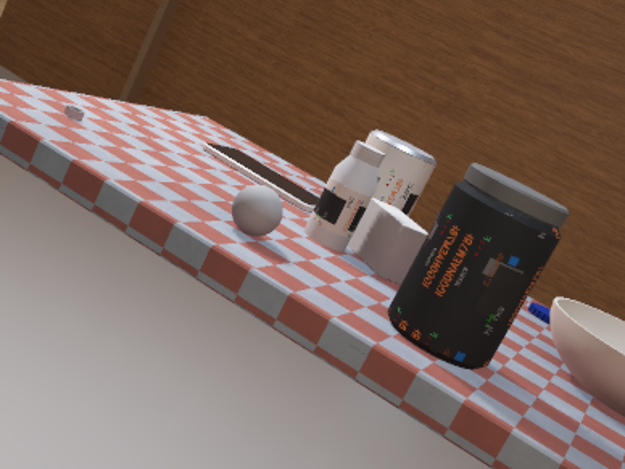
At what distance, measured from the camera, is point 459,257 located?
2.232ft

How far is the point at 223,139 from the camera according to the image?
1182mm

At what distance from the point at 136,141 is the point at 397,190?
0.264m

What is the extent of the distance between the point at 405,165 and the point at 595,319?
0.234 m

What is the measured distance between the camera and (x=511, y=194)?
669mm

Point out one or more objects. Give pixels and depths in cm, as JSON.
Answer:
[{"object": "ball", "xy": [256, 210], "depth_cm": 75.2}, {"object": "jar", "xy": [475, 268], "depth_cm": 67.6}, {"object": "bottle", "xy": [345, 197], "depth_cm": 86.5}]

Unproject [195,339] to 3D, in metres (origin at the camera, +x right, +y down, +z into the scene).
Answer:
(-0.287, 0.257, 2.278)

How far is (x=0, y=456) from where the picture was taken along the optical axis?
4.686ft

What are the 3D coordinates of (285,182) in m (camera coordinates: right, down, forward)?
(-0.030, -0.058, 1.046)

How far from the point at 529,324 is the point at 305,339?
1.275 ft

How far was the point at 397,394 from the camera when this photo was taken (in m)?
0.645

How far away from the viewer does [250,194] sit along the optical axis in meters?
0.757

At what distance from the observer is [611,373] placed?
761 mm

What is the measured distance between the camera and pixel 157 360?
6.731ft
